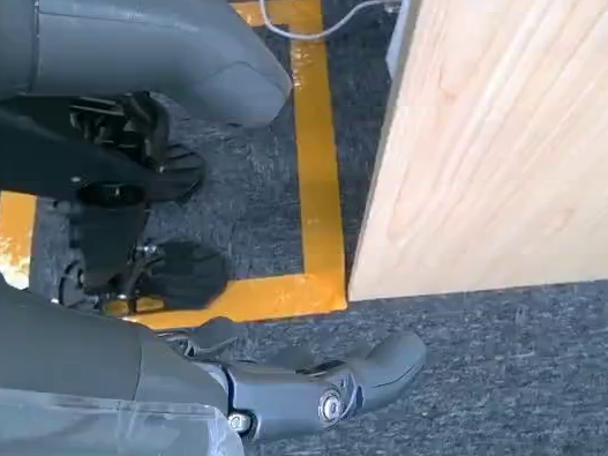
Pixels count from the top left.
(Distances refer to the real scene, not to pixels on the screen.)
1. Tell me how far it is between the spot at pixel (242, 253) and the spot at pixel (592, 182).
51.1 centimetres.
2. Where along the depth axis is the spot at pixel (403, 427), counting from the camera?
69.3 centimetres.
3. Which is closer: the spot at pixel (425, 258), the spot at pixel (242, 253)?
The spot at pixel (425, 258).
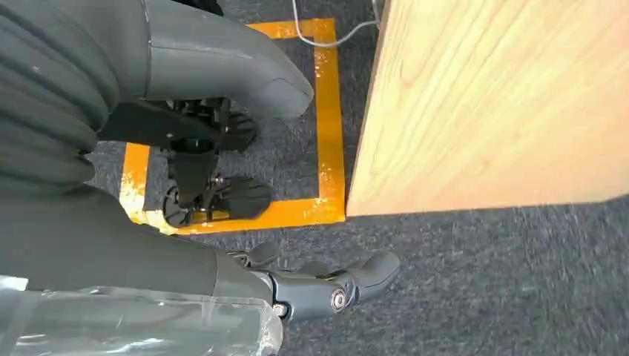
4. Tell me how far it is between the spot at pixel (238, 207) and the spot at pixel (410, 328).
46.7 centimetres.
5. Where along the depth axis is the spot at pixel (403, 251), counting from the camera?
73.2 centimetres.
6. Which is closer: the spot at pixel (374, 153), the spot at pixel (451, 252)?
The spot at pixel (374, 153).
